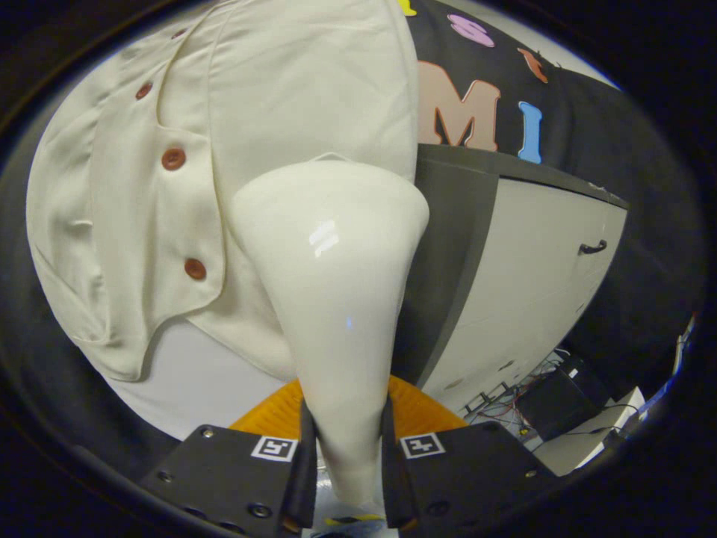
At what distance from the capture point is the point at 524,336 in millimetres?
297

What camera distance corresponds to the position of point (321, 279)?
3.51 inches

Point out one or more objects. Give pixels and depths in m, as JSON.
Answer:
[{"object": "cream fabric shirt", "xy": [166, 187], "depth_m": 0.099}, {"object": "glossy cream-white plastic garment steamer", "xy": [330, 299], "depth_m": 0.090}]

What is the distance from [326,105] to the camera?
0.356 ft

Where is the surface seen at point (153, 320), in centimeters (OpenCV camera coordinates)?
(-15.0, 4.1, 12.9)

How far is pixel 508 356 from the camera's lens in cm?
32.8

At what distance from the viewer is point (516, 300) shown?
21.3 centimetres

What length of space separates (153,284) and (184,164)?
0.298 feet

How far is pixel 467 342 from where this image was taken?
228mm

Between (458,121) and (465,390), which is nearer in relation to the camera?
(465,390)

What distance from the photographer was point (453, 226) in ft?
0.483

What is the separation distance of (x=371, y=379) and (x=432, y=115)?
2.045 feet

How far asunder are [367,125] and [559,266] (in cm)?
26.4

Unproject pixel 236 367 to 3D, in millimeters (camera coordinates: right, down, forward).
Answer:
(-98, 90, 164)

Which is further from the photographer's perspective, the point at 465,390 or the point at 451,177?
the point at 465,390

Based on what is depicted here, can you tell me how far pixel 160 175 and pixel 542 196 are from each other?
259 mm

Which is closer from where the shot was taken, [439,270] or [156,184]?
[156,184]

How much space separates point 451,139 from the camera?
0.509m
